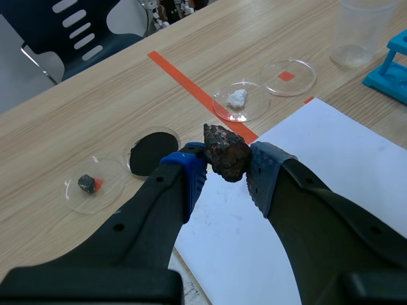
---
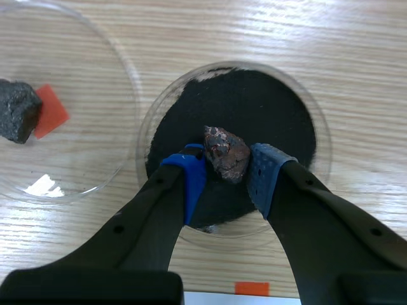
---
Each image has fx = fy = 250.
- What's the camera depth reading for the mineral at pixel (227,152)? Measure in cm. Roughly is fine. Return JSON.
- {"answer_cm": 13}
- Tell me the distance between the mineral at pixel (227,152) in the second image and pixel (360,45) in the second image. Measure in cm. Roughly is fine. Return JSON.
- {"answer_cm": 8}
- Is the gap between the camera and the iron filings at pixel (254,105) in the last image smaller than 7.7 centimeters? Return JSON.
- {"answer": false}
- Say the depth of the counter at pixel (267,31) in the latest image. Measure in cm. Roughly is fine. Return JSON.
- {"answer_cm": 12}
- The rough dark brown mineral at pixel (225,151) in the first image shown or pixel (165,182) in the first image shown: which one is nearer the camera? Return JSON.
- {"answer": "pixel (165,182) in the first image shown"}
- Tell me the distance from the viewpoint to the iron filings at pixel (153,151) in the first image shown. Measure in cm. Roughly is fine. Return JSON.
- {"answer_cm": 37}
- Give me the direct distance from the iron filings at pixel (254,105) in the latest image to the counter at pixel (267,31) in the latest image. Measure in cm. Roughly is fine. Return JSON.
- {"answer_cm": 3}
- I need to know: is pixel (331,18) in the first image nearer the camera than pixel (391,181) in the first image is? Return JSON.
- {"answer": false}
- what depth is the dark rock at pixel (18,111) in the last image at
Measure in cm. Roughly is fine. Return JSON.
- {"answer_cm": 11}
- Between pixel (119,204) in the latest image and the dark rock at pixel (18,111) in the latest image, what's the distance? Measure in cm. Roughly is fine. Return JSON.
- {"answer_cm": 6}
